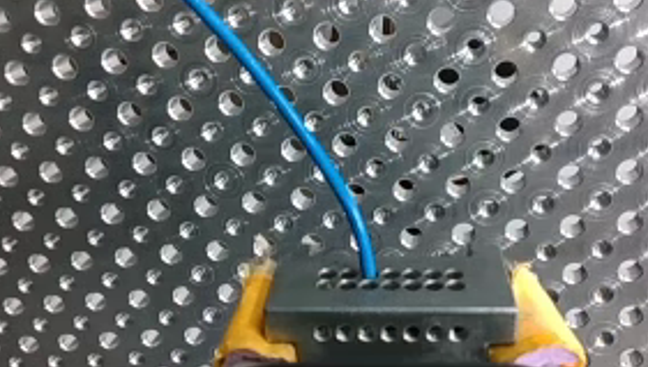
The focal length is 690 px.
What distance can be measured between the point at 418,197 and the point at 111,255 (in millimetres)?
132

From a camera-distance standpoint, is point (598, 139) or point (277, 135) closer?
point (598, 139)

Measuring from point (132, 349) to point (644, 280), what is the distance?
0.218 metres

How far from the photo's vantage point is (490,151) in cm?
24.8

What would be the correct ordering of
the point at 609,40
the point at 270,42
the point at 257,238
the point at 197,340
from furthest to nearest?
the point at 197,340 → the point at 257,238 → the point at 270,42 → the point at 609,40

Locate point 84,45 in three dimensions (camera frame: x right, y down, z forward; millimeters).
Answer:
(-88, -51, 265)

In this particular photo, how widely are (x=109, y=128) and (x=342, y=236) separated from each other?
0.098 meters

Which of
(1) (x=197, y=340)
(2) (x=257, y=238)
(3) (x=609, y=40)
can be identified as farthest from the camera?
(1) (x=197, y=340)

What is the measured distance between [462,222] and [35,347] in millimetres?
205

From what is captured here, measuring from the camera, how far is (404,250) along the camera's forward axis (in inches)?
10.63

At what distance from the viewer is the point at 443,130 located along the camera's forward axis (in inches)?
9.77

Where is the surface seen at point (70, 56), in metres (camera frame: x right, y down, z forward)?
(-0.093, -0.047, 0.267)

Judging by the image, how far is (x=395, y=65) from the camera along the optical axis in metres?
0.242

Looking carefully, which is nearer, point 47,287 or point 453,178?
point 453,178

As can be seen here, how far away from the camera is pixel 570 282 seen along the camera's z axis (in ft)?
0.858

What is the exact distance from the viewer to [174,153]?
0.898 feet

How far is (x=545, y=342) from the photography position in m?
0.110

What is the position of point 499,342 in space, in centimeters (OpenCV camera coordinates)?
(2.9, 2.6, 11.2)

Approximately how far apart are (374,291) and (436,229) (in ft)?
0.496

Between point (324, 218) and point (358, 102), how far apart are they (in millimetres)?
49

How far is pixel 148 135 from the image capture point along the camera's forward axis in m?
0.273

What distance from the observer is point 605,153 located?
9.41 inches

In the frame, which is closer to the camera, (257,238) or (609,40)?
(609,40)
